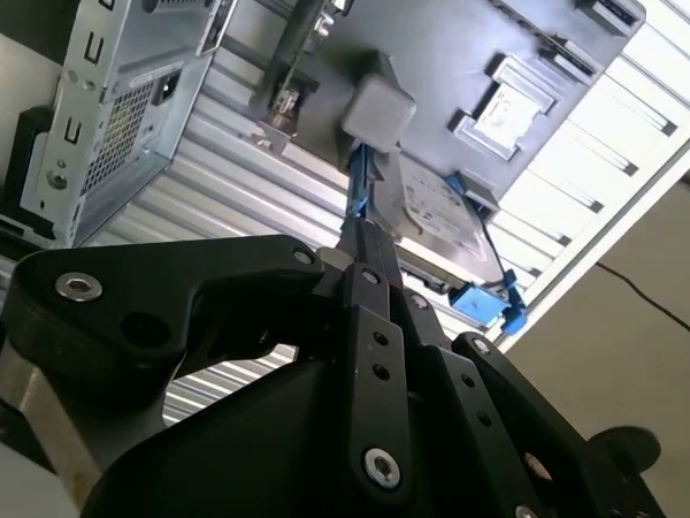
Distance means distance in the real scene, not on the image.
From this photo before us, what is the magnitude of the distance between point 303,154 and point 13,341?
0.323 m

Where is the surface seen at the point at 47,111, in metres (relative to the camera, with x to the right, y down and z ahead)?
(-0.134, -0.067, 0.204)

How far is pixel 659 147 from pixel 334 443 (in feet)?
1.357

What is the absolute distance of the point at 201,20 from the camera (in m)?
0.261

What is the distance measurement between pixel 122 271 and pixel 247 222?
1.104ft

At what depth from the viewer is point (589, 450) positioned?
0.294 ft

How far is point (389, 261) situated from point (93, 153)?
0.153 m

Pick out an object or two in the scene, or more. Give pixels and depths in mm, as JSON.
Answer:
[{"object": "holder", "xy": [444, 40], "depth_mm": 320}]

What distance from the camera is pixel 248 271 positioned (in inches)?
3.75

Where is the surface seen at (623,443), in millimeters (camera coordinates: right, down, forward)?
(1129, 748, 1810)

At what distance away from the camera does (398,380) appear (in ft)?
0.269

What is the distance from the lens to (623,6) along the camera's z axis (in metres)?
0.287

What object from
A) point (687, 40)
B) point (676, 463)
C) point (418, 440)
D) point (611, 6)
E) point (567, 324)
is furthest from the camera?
point (676, 463)

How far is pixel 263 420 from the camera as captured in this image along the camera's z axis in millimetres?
70

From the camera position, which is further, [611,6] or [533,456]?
[611,6]

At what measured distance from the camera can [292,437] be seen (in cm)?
6.9

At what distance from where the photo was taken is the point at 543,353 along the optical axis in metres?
1.575

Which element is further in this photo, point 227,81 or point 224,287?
point 227,81
